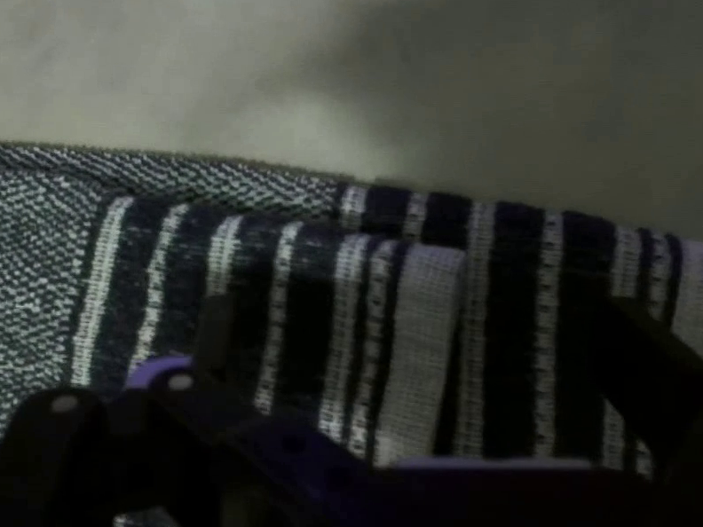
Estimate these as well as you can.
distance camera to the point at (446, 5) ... 9.1 in
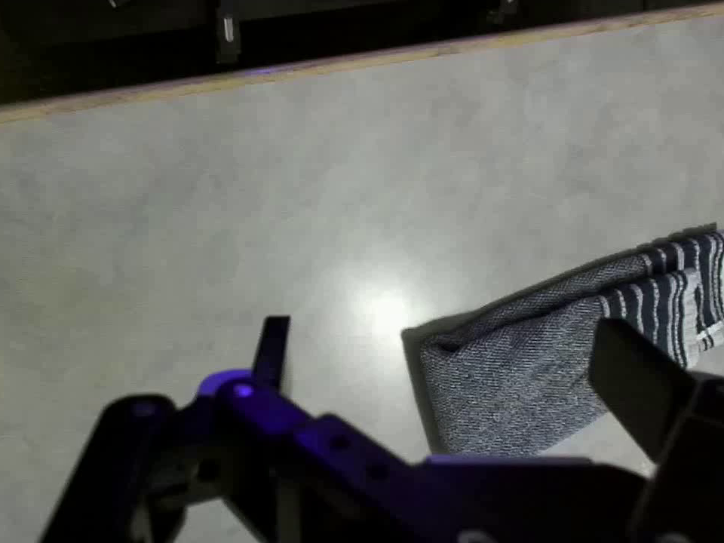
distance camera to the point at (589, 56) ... 20.8 in
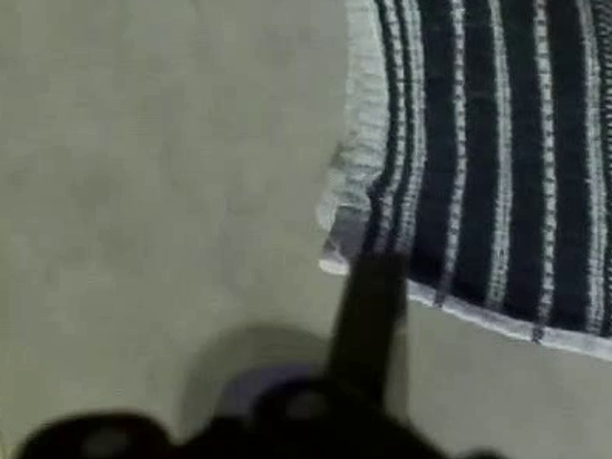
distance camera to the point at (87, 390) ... 25.2 in
